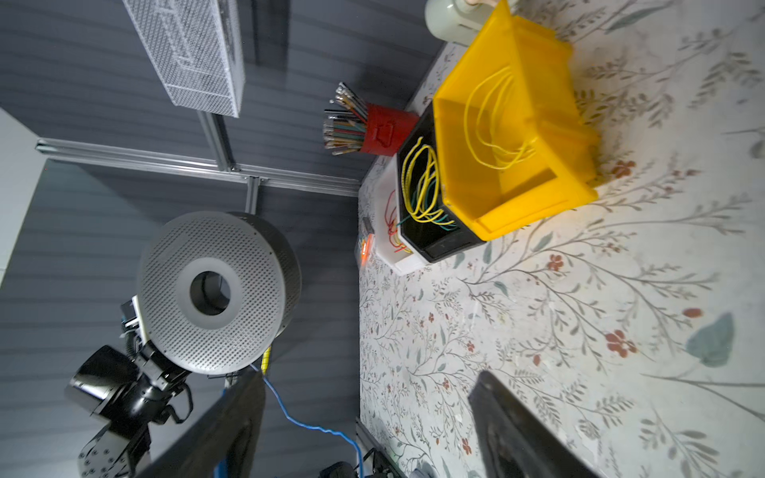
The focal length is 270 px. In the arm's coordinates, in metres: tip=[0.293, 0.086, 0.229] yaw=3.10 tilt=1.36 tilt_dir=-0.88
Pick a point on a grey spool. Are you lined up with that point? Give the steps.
Grey spool: pixel (213, 334)
Where the gripper would land if lowered straight down: (719, 364)
Gap right in the image ~ -0.308 m
Gap up in the image ~ 0.020 m
Image right, in the arm's axes = (cos(yaw), sin(yaw)) = (cos(3.10), sin(3.10)) = (-0.999, 0.042)
Image up, in the arm's axes = (-sin(yaw), cos(yaw)) = (-0.042, -0.999)
Move = gap right * image right + gap up * image up = -0.308 * (-0.999, 0.042) + 0.020 * (-0.042, -0.999) = (0.307, -0.033) m
New position = tip + move = (0.293, 0.086) + (0.307, -0.033) = (0.600, 0.053) m
Distance to move = sqrt(0.307**2 + (-0.033)**2) = 0.309 m
Lined up (within 0.02 m)? 0.309 >= 0.02, so no
